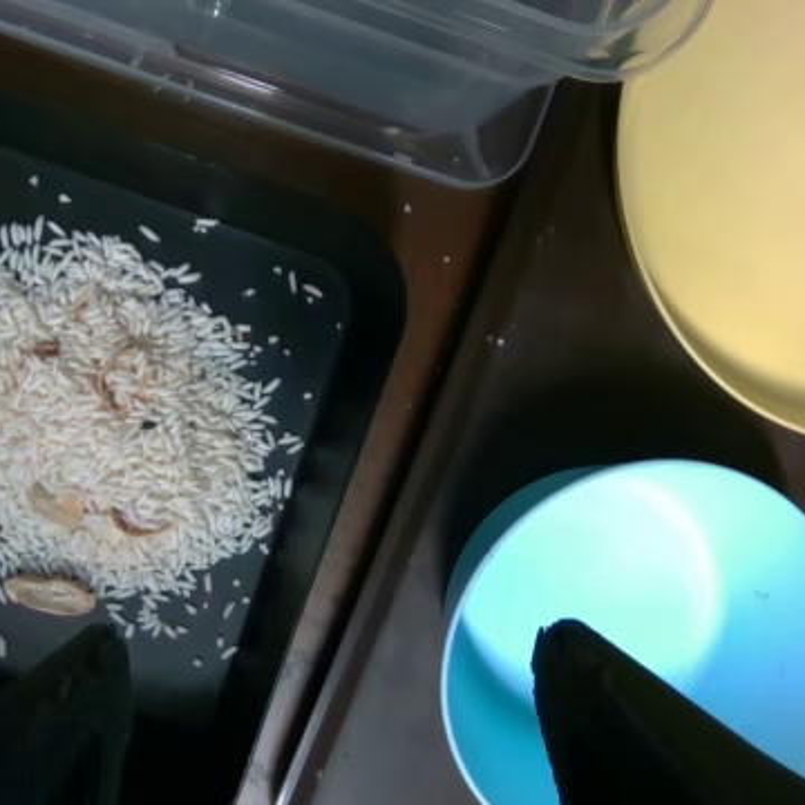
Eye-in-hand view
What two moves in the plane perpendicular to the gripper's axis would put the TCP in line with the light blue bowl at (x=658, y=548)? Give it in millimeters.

right 111 mm / down 78 mm

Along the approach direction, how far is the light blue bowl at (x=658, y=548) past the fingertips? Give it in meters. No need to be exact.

about 0.13 m

